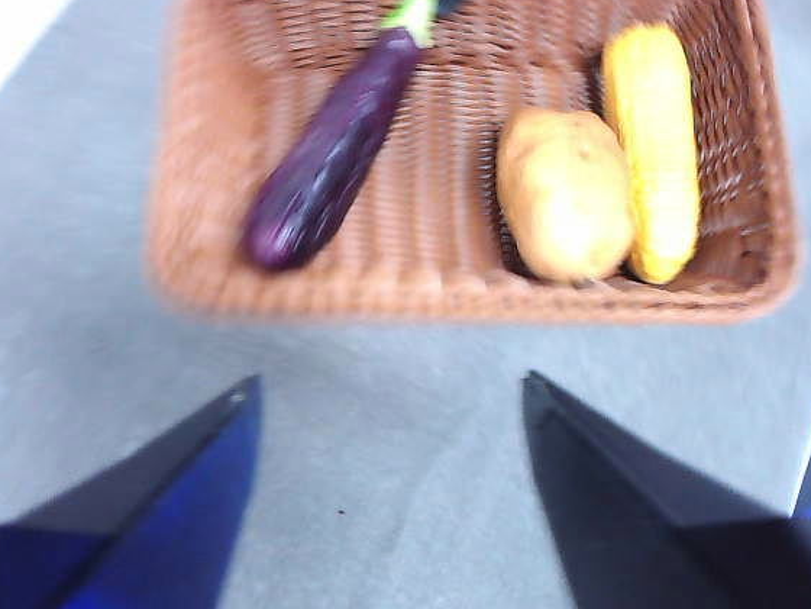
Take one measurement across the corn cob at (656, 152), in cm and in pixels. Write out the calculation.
True span ≈ 3.9 cm
Edges: (626, 156), (697, 149)
Apparent span = √((697 - 626)² + (156 - 149)²) = 71 px
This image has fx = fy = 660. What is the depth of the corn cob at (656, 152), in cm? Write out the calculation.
Distance = focal length · true span / apparent span = 660 · 3.9 / 71 = 36.3 cm
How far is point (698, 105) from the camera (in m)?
0.369
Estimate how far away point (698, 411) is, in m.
0.434
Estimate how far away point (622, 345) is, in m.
0.451
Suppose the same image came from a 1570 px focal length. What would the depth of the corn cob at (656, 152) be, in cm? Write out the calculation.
Distance = focal length · true span / apparent span = 1570 · 3.9 / 71 = 86.2 cm
